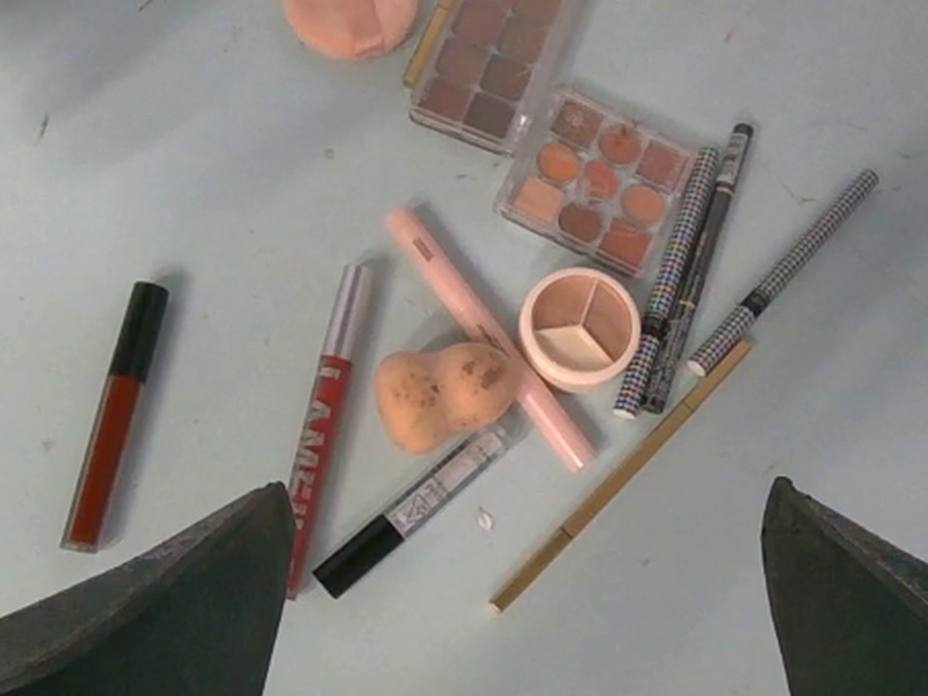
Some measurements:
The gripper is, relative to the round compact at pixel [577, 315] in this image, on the left.
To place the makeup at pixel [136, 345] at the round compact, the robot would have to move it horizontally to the right in the image.
